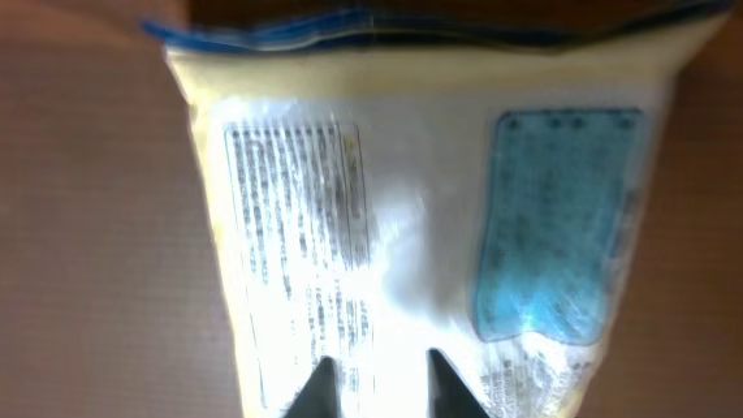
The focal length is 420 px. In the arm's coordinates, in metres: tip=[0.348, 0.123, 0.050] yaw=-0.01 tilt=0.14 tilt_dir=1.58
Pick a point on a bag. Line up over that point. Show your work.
Bag: at (427, 195)
Spot straight below the gripper: (370, 284)
Error right in the image ≈ 0.019 m
Error up in the image ≈ 0.031 m
Image right, in the arm's axes = (cos(yaw), sin(yaw)) = (cos(-0.01), sin(-0.01)) = (1.000, -0.010)
Image up, in the arm's axes = (-sin(yaw), cos(yaw)) = (0.010, 1.000)
Move = error right × image right + error up × image up = 0.019 × (1.000, -0.010) + 0.031 × (0.010, 1.000) = (0.019, 0.031) m
Target = tip + move = (0.348, 0.123) + (0.019, 0.031) = (0.367, 0.154) m
Length of the move = √(0.019² + 0.031²) = 0.036 m
Lined up before the move (within 0.02 m)? 0.036 ≥ 0.02, so no
